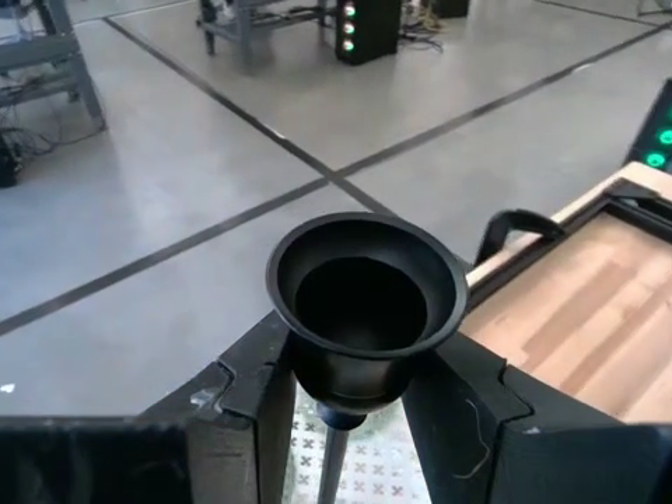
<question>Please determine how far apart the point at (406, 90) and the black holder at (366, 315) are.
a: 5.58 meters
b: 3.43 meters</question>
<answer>b</answer>
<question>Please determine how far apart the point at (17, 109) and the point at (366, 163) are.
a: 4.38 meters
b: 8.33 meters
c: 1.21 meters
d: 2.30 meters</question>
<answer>d</answer>
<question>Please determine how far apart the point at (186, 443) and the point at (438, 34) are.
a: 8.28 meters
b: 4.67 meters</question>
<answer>b</answer>
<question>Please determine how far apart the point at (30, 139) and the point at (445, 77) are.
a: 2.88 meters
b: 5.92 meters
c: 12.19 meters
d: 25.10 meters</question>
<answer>a</answer>
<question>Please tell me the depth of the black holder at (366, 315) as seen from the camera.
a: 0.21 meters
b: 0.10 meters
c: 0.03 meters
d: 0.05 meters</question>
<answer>b</answer>
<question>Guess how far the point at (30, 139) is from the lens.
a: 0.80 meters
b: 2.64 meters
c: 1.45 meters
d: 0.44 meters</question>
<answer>b</answer>
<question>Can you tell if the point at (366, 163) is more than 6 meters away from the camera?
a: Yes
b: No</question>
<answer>b</answer>
